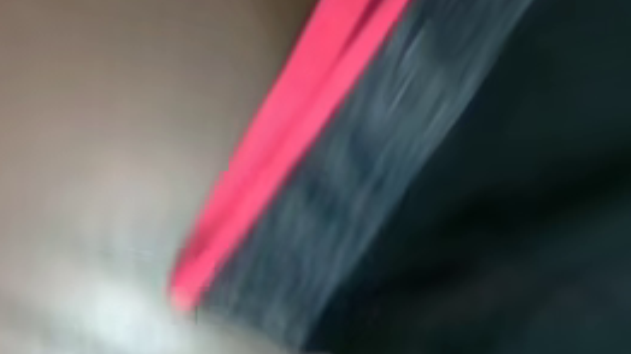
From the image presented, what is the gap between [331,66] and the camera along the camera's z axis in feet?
0.852

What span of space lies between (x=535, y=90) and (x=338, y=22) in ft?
0.238

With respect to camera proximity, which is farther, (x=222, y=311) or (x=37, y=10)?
(x=222, y=311)

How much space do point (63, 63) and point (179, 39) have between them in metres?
0.037

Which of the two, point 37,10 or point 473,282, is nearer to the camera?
point 37,10

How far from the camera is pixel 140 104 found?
26.2 cm

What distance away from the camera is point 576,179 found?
27.2cm

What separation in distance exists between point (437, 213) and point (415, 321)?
0.132 feet

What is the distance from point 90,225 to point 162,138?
38 mm

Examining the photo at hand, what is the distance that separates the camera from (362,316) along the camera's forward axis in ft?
0.913

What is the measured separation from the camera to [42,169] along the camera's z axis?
0.265m

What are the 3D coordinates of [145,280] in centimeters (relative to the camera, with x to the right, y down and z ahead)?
(-5.7, 3.5, 27.3)

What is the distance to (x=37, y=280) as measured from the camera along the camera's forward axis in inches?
10.69

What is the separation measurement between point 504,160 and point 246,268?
0.097 m

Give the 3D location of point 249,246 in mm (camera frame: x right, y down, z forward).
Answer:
(-22, 24, 272)

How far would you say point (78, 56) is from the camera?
25.8 centimetres

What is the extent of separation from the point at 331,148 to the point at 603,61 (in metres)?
0.100

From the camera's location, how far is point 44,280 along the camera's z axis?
272 millimetres

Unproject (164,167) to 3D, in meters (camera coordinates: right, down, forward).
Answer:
(-0.049, -0.003, 0.266)

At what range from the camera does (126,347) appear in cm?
27.7

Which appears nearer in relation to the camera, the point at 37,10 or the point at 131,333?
the point at 37,10
